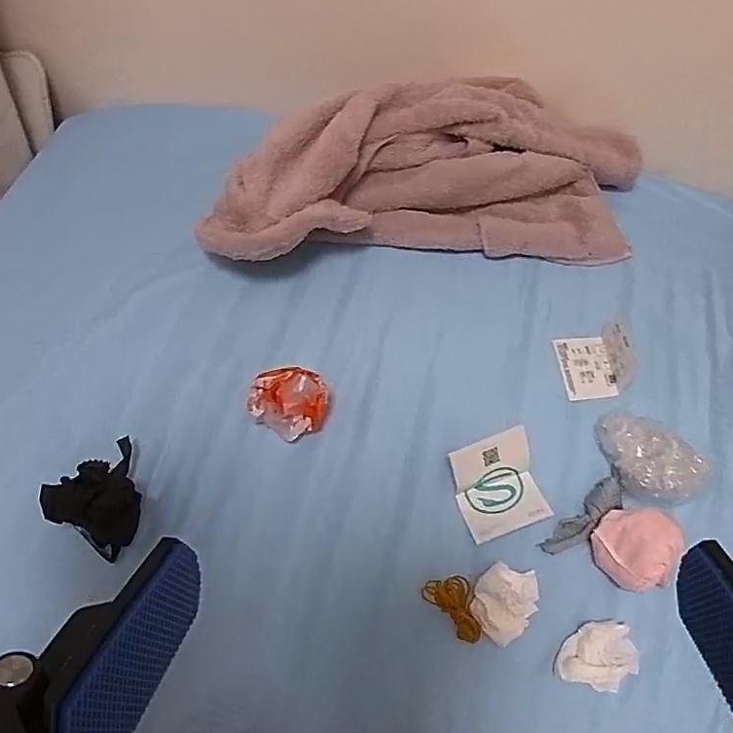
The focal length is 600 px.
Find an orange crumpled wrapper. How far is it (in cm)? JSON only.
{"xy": [288, 402], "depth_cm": 63.5}
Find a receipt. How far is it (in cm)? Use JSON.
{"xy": [590, 355], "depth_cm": 74.2}
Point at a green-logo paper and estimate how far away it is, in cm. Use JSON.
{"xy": [496, 482], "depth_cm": 64.9}
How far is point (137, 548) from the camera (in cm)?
57.6
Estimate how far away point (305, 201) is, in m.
0.673
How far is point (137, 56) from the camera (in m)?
0.869
